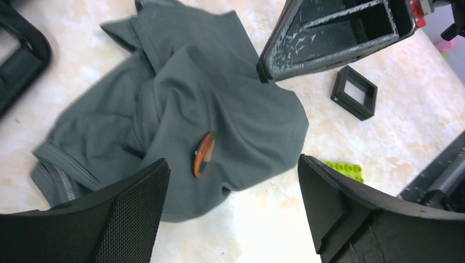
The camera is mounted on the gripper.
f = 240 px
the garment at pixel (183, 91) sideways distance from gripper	left 4.3 cm
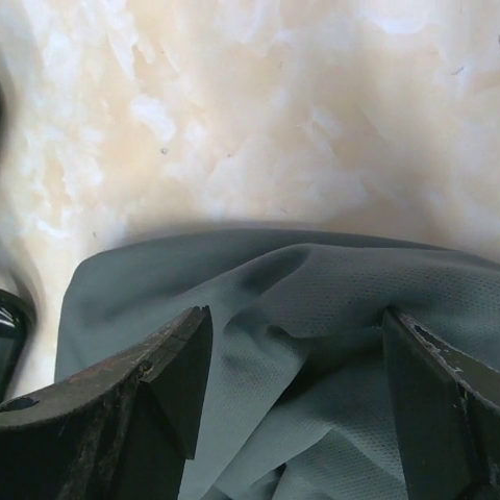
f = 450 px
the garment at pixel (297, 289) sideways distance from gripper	right 0.1 cm
